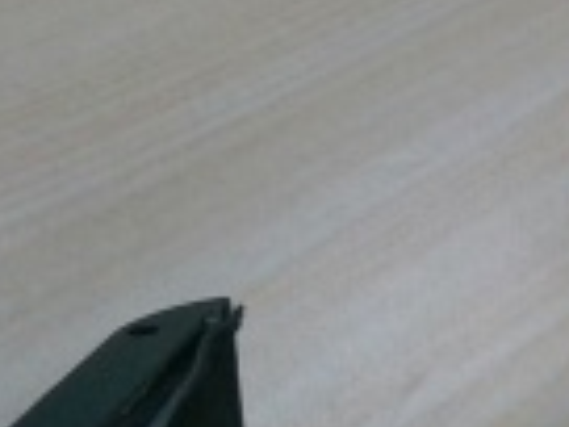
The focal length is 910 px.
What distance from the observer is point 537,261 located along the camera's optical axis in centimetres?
15.7

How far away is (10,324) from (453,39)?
101 mm

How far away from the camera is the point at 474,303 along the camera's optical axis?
0.151 m

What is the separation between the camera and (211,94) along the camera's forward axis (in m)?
0.174

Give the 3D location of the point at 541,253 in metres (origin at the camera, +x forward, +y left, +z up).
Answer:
(0.158, -0.046, -0.007)

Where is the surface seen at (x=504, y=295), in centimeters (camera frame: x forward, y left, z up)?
(15.2, -3.7, -1.4)

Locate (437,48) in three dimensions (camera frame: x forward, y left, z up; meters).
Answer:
(0.187, -0.032, 0.034)

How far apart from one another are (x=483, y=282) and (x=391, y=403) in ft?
0.094

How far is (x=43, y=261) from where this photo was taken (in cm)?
15.1

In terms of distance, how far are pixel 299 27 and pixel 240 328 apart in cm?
6.9

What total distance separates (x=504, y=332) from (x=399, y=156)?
40mm

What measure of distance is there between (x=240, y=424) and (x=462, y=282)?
0.216 ft

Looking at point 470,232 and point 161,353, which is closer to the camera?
point 161,353

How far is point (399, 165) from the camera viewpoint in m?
0.168

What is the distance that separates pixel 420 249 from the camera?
157 millimetres

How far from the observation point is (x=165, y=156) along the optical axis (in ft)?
0.543

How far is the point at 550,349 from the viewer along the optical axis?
5.75 inches

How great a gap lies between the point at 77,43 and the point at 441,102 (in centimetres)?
6.7

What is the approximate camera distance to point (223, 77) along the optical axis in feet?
0.582
